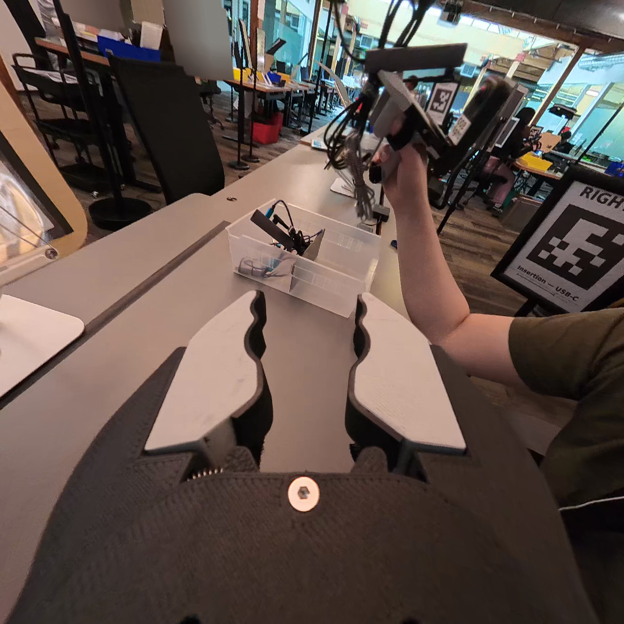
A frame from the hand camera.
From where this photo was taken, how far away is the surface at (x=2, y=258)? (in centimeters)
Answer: 26.2 centimeters
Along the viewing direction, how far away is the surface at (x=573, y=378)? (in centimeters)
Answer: 32.5 centimeters
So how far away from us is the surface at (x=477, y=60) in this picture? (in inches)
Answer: 196.4 inches
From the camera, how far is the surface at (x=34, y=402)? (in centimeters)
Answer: 30.5 centimeters
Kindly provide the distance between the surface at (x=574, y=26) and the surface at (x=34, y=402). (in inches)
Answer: 283.0 inches
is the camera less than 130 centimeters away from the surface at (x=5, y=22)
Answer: no
